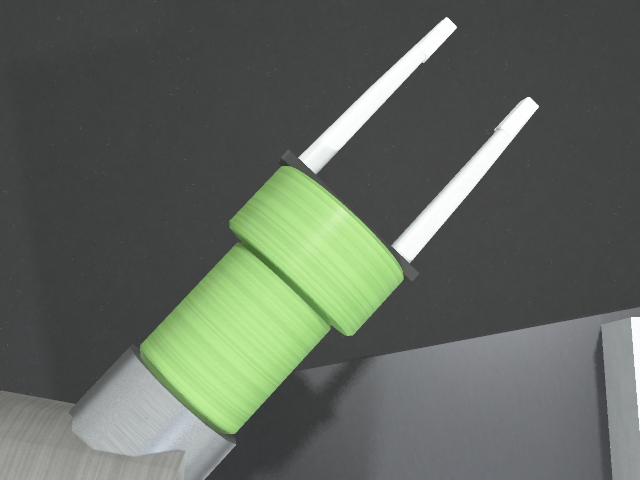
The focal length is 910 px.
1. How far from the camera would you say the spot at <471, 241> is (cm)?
139 cm
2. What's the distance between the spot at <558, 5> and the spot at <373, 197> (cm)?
43 cm
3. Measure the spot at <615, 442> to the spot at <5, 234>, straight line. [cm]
106 cm
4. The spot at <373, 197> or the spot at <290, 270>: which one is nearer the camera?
the spot at <290, 270>
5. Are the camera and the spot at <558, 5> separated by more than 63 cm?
yes
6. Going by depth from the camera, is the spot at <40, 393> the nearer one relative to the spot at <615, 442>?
no
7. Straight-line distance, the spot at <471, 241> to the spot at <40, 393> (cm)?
69 cm
